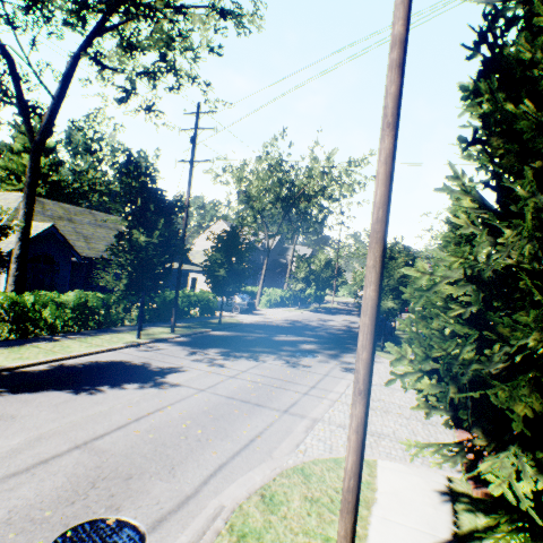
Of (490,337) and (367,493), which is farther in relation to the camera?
(367,493)

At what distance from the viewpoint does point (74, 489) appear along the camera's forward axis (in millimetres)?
5904

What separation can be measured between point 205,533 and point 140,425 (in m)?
3.71

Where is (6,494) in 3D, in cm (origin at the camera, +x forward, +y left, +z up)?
(564, 393, -333)

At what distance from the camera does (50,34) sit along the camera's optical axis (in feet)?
62.3

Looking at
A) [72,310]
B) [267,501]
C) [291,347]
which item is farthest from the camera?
[291,347]

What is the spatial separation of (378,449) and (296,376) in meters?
5.68

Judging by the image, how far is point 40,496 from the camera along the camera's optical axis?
5674 millimetres

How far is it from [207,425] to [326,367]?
775cm

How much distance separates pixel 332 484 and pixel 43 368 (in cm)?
983

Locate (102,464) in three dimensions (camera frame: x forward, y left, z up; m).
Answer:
(6.67, 3.00, -3.45)

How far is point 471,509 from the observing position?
237 inches

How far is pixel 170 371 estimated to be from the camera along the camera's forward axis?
12613mm

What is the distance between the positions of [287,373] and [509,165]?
35.0 ft

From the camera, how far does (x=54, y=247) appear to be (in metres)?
25.4

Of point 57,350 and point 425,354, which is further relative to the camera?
point 57,350

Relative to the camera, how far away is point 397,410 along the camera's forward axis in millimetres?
10692

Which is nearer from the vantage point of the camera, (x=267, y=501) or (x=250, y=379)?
(x=267, y=501)

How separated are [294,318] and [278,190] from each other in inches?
517

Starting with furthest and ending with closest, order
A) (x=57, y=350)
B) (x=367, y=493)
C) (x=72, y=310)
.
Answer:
(x=72, y=310)
(x=57, y=350)
(x=367, y=493)

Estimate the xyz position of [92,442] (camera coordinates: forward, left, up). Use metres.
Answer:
(7.39, 3.52, -3.40)

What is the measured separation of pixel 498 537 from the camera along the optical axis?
3.86 metres

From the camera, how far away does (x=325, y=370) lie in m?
14.7
